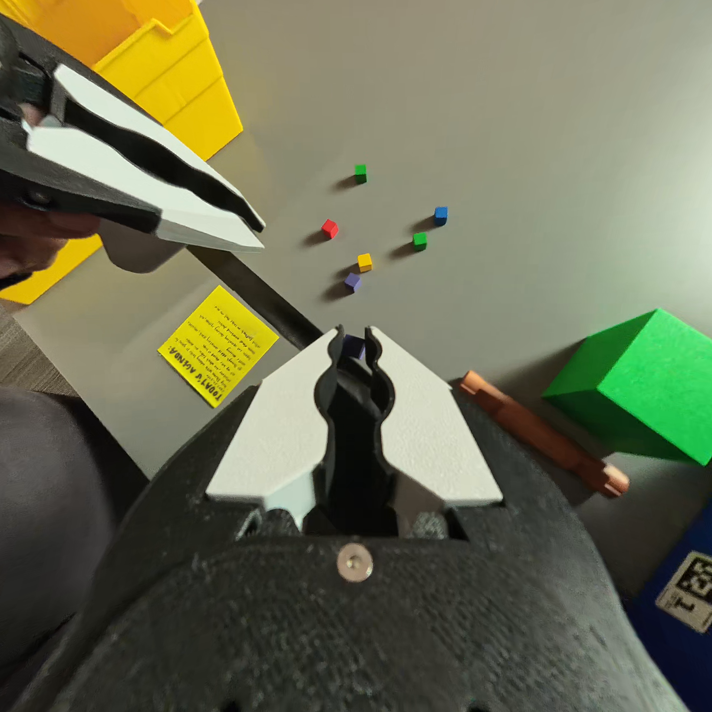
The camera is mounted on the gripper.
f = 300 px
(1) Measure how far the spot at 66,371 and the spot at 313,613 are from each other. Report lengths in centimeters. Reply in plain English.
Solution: The segment joining the spot at 66,371 and the spot at 313,613 has a length of 33.4 centimeters.
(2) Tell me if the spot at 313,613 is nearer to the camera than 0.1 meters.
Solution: yes
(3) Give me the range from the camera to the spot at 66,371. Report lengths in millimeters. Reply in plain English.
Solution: Along the camera's viewing axis, the spot at 66,371 is 264 millimeters out.
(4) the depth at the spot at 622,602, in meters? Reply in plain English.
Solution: The camera is separated from the spot at 622,602 by 0.193 meters.
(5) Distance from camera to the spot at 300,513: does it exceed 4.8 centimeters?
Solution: yes
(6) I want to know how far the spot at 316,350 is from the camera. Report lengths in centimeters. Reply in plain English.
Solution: The distance between the lens and the spot at 316,350 is 11.2 centimeters.
